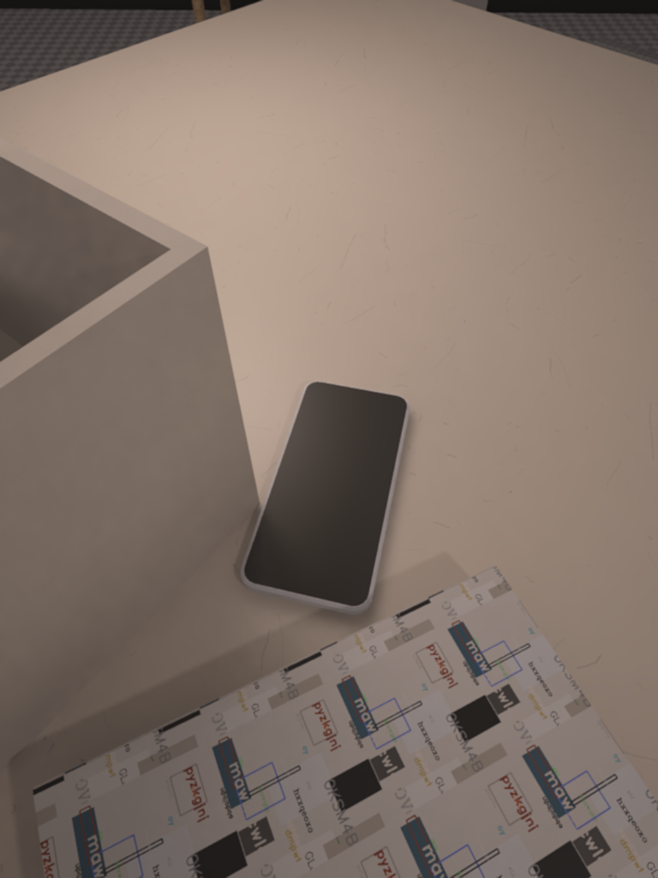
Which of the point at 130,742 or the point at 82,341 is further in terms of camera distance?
the point at 130,742

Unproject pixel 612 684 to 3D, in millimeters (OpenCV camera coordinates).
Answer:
(132, 115, 266)

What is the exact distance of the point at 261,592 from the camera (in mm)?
288

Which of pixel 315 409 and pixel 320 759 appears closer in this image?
pixel 320 759

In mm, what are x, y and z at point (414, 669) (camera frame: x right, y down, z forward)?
(36, 97, 240)

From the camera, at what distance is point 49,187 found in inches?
8.22

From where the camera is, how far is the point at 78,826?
208mm

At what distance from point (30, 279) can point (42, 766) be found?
22.9 centimetres

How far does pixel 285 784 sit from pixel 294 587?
0.089 meters

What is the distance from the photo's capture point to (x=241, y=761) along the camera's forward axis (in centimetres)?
22.0

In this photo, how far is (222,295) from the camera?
1.399 feet

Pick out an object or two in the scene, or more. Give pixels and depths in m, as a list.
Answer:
- phone [329,499]: 0.315 m

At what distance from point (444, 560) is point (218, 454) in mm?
133

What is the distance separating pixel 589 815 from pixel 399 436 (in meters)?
0.199

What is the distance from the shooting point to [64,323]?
16.3 cm

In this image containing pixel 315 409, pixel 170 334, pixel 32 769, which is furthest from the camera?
pixel 315 409

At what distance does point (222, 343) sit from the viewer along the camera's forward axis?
21.7 centimetres

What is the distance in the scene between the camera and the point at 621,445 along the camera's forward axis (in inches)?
13.61
